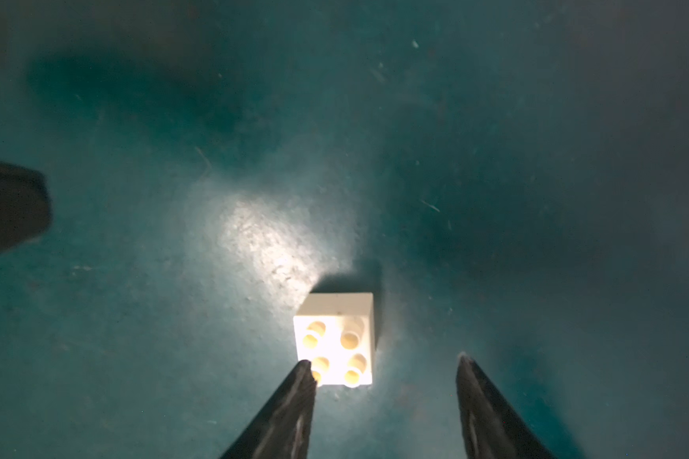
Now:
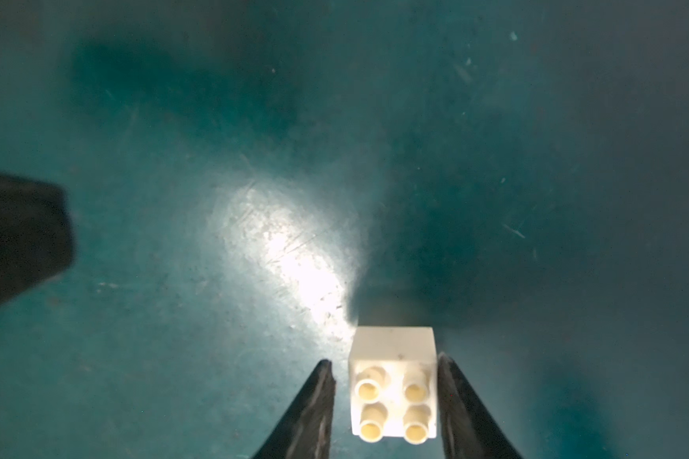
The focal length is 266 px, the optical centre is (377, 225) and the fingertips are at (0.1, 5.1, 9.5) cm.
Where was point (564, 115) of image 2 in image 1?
[462, 106]
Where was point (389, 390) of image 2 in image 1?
[328, 339]
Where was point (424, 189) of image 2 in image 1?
[353, 172]
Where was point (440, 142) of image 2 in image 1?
[363, 132]
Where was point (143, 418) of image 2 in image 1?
[118, 391]
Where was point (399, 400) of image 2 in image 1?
[337, 349]
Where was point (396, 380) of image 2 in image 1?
[335, 331]
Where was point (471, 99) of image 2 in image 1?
[385, 96]
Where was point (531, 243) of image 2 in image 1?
[445, 216]
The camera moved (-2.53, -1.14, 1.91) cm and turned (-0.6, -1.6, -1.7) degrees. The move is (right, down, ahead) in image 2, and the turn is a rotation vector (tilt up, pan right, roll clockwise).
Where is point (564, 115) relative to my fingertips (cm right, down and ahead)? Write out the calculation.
Same point in image 1: (462, 106)
Lens distortion: small
Corrected for the turn = (462, 106) rotated by (0.6, 1.6, 1.7) degrees = (474, 104)
Parallax in x = 474 - 564 = -90 px
Pixels from centre = 474 - 377 = 97 px
Depth = (focal length * move right - pixels from centre * move ahead) / parallax = (266 * (-2.53) - 97 * 1.91) / (-90) = (-672.98 - 185.27) / (-90) = -858.25 / (-90) = 9.5 cm
Right of the camera ≈ 6.7 cm
Down from the camera ≈ -3.7 cm
From the fingertips = (right, down, depth) - fingertips = (6.7, -3.7, 9.5) - (0.1, 5.1, 9.5) = (6.6, -8.8, 0.0) cm
Between the fingers? no
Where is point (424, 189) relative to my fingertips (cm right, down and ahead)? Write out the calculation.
Same point in image 1: (353, 172)
Lens distortion: small
Corrected for the turn = (353, 172) rotated by (0.6, 1.6, 1.7) degrees = (362, 169)
Parallax in x = 362 - 424 = -62 px
Pixels from centre = 362 - 377 = -15 px
Depth = (focal length * move right - pixels from centre * move ahead) / parallax = (266 * (-2.53) - (-15) * 1.91) / (-62) = (-672.98 - (-28.65)) / (-62) = -644.33 / (-62) = 10.4 cm
Right of the camera = (x - centre x) * depth / focal length = (424 - 377) * 10.4 / 266 = 1.8 cm
Down from the camera = (y - centre y) * depth / focal length = (189 - 225) * 10.4 / 266 = -1.4 cm
From the fingertips = (right, down, depth) - fingertips = (1.8, -1.4, 10.4) - (0.1, 5.1, 9.5) = (1.7, -6.5, 0.9) cm
Between the fingers? no
